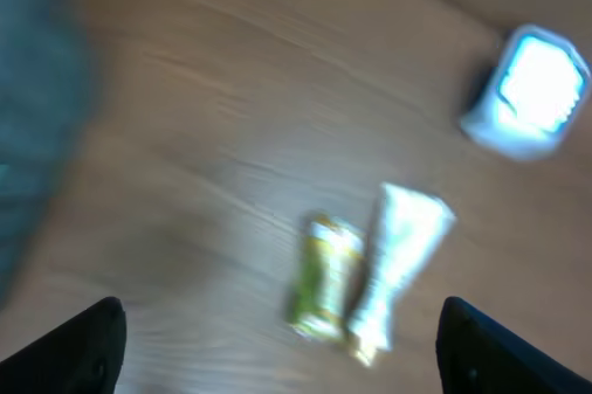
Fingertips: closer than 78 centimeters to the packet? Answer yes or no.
Yes
